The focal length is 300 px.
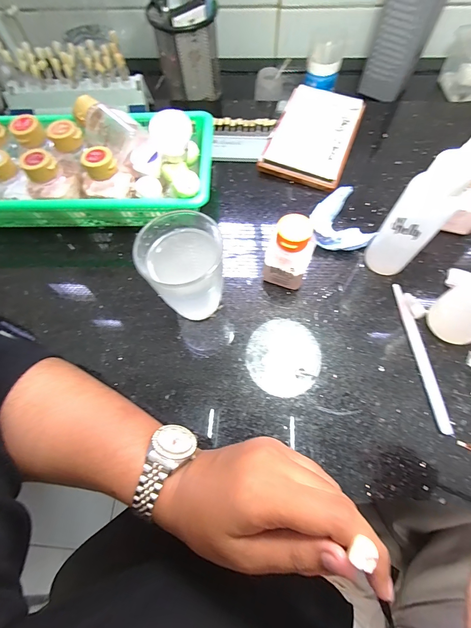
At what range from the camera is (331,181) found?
1.146 feet

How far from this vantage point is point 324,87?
406 mm

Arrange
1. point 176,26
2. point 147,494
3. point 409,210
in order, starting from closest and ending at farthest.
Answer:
point 147,494 → point 409,210 → point 176,26

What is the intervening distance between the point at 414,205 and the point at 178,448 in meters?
0.250

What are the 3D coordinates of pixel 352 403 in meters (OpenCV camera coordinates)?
(0.103, 0.078, 0.266)

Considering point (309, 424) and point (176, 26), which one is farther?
point (176, 26)

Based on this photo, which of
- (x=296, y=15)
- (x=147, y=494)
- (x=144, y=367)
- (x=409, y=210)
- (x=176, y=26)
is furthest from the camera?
(x=296, y=15)

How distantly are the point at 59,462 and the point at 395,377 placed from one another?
27.3 cm

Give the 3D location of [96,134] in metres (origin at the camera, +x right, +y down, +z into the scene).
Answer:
(-0.140, -0.181, 0.306)

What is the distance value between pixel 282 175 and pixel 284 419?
0.275 metres

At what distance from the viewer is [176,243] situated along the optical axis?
25.6 cm

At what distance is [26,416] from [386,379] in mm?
283

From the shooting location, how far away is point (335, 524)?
13.3 centimetres

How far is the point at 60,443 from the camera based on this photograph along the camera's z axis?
0.660 ft

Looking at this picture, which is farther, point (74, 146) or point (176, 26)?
point (176, 26)

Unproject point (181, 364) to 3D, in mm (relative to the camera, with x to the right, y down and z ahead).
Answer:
(-50, 47, 285)

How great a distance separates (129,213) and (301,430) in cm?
26.9

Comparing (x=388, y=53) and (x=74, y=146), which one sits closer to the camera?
(x=74, y=146)

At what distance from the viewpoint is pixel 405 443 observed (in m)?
0.252

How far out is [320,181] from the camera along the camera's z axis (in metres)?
0.353

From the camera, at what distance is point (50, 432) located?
20.2 cm

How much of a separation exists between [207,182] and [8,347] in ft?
0.718

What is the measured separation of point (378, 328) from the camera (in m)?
0.290
